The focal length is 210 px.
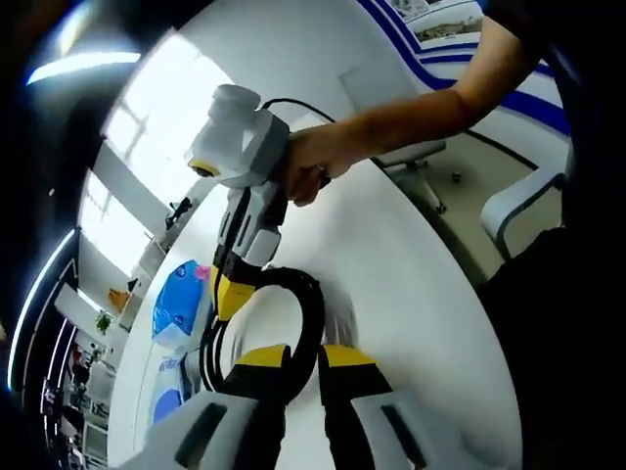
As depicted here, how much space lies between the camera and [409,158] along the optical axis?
2.810 ft

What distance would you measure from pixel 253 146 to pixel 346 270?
4.96 inches

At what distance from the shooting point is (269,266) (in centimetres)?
25.2

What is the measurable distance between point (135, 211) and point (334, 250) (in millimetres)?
3465

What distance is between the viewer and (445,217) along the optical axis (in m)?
1.003

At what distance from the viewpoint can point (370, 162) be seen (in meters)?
0.272

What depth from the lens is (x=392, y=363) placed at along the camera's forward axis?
4.00 inches

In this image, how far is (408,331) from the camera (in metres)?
0.109

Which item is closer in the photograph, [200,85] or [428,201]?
[428,201]

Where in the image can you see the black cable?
[313,315]

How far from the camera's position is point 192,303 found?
9.65 inches

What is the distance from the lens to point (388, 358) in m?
0.105

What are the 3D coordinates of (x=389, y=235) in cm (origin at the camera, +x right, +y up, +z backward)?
(7.0, 1.1, -16.8)

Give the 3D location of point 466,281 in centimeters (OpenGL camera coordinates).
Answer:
(10.0, -2.1, -10.2)

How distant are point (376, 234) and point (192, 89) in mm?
2506

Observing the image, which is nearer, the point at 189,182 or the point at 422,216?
the point at 422,216

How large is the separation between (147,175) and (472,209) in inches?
136.22

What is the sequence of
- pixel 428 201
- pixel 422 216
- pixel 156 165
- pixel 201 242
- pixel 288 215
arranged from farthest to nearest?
pixel 156 165 > pixel 428 201 > pixel 201 242 > pixel 288 215 > pixel 422 216
